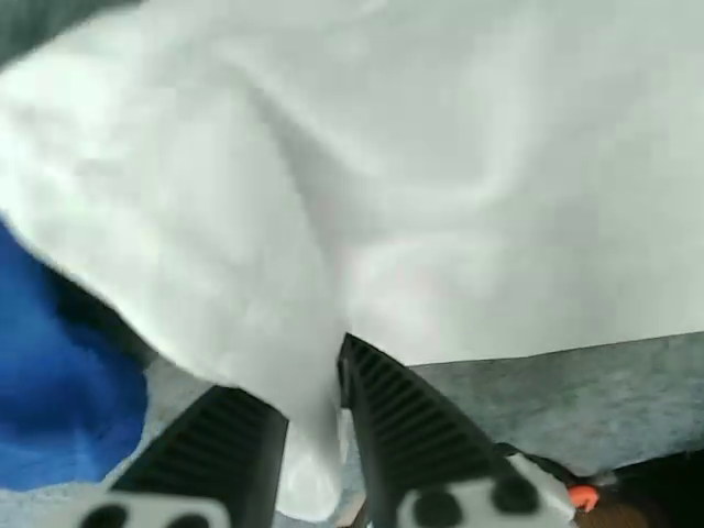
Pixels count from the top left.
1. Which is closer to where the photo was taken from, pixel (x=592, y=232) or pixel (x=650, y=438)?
pixel (x=592, y=232)
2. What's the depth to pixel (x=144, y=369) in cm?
18 centimetres
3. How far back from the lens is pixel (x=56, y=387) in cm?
14 centimetres
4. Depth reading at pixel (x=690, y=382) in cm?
23 centimetres
